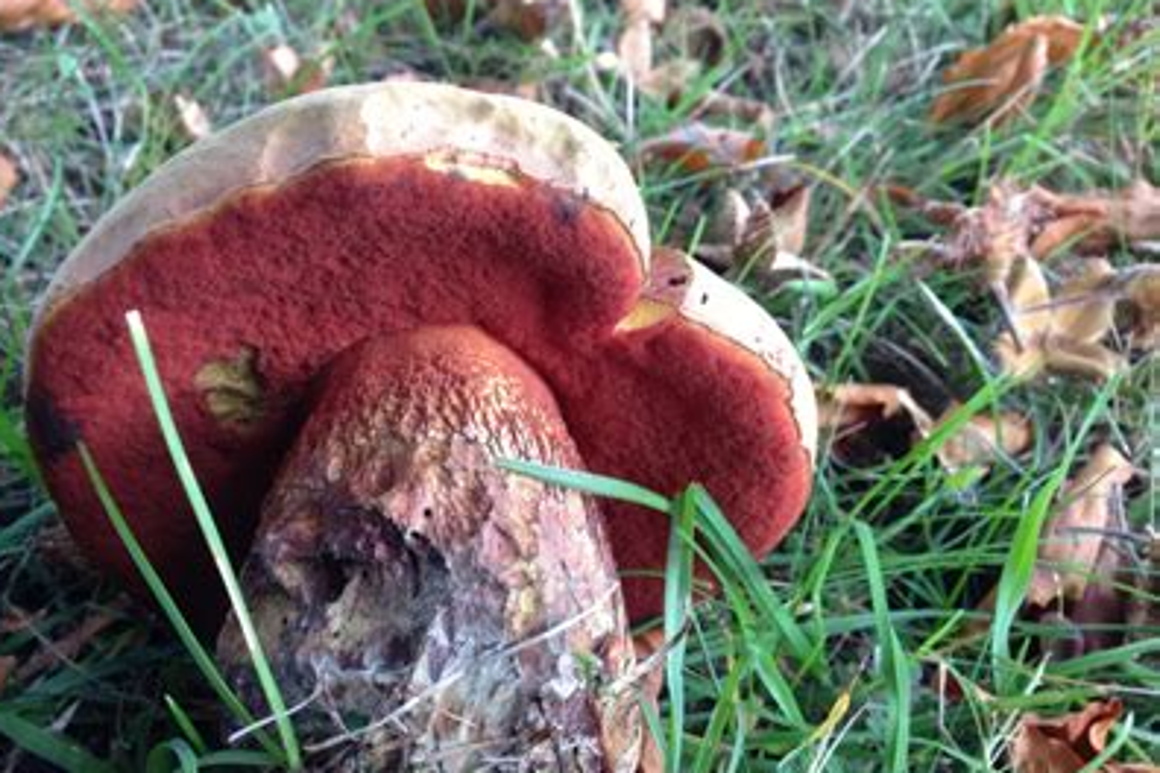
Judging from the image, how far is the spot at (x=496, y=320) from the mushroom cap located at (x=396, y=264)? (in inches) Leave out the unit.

1.0

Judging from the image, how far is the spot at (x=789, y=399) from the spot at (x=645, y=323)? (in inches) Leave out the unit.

1.3

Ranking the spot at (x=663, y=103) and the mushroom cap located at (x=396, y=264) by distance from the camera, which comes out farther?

spot at (x=663, y=103)

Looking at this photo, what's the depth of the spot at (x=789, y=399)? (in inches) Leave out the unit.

14.6

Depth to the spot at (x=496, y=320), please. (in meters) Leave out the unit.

0.373

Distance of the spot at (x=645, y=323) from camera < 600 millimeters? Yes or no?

yes

